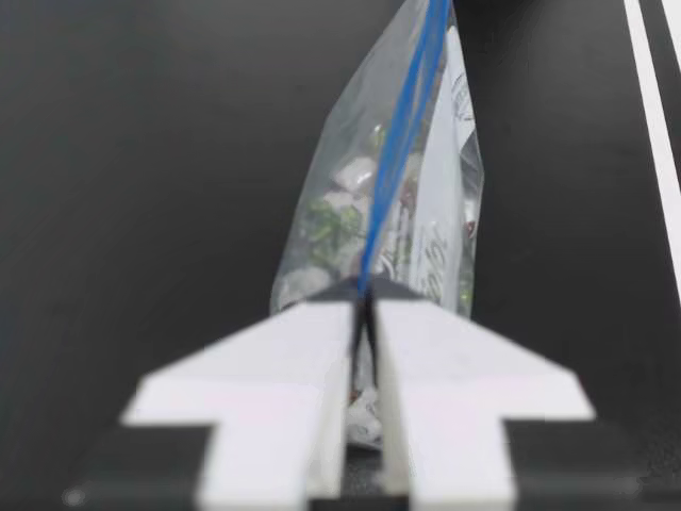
Say whether the point at column 92, row 363 sits closer to the lens than the point at column 492, row 40 does.
A: No B: Yes
B
Camera-to-point at column 623, row 204 range?
A: 366 millimetres B: 691 millimetres
A
Who's farther from the camera here, the point at column 64, row 449 or the point at column 140, row 236?
A: the point at column 64, row 449 B: the point at column 140, row 236
B
Report the depth value at the point at column 190, row 264.
A: 1523 millimetres B: 320 millimetres C: 147 millimetres D: 698 millimetres
B
How far do you reckon the point at column 492, row 40 is from the point at column 92, row 363?
A: 187 millimetres B: 318 millimetres
B
Need depth of the point at column 179, row 111 from the camera.
A: 704 millimetres B: 385 millimetres
B
